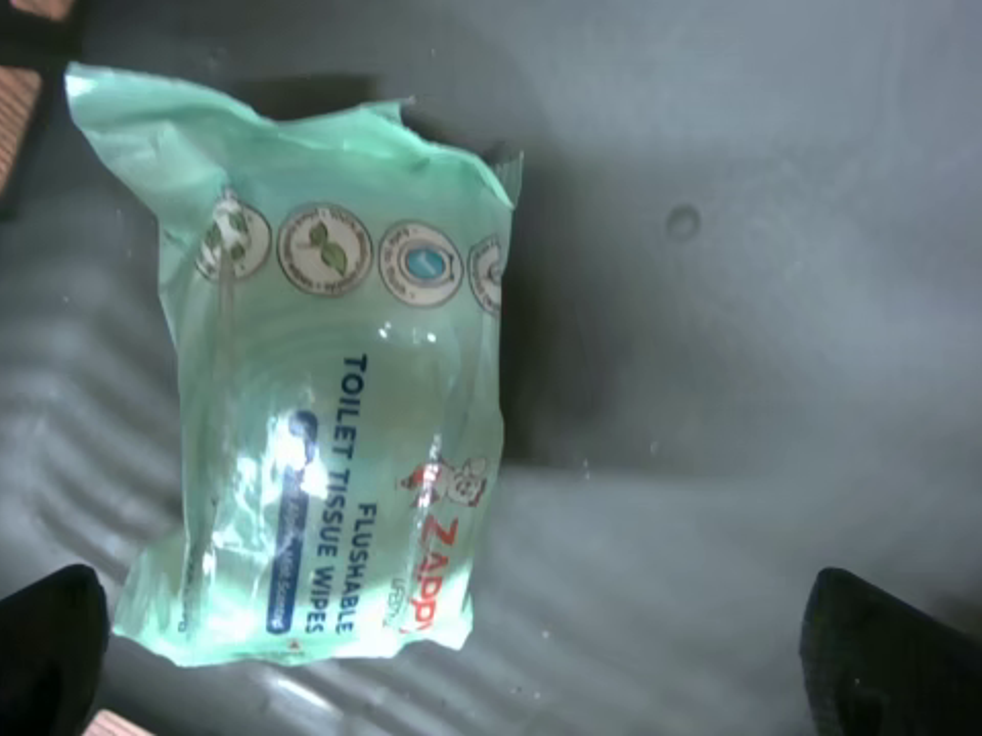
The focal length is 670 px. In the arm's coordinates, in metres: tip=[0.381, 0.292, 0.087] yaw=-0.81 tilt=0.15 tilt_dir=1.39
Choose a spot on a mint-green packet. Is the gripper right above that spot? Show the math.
Mint-green packet: pixel (334, 221)
Where the gripper would land: (451, 512)
Gap right in the picture ≈ -0.018 m
Gap up in the picture ≈ 0.050 m
Picture right, in the arm's axes = (cos(yaw), sin(yaw)) = (cos(-0.81), sin(-0.81)) = (0.689, -0.724)
Picture up, in the arm's axes = (-sin(yaw), cos(yaw)) = (0.724, 0.689)
Move = gap right · picture right + gap up · picture up = -0.018 · (0.689, -0.724) + 0.050 · (0.724, 0.689) = (0.024, 0.047) m
Target = tip + move = (0.381, 0.292) + (0.024, 0.047) = (0.405, 0.339) m
Length of the move = √(0.024² + 0.047²) = 0.053 m
Lined up (within 0.02 m)? 0.053 ≥ 0.02, so no
